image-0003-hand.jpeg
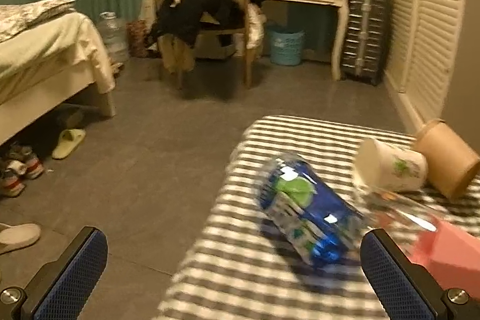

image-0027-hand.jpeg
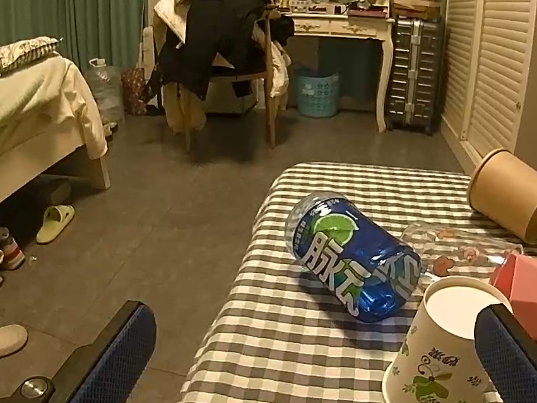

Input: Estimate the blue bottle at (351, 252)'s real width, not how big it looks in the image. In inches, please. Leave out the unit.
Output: 2.4
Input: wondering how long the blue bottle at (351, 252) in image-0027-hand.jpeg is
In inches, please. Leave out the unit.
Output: 4.9
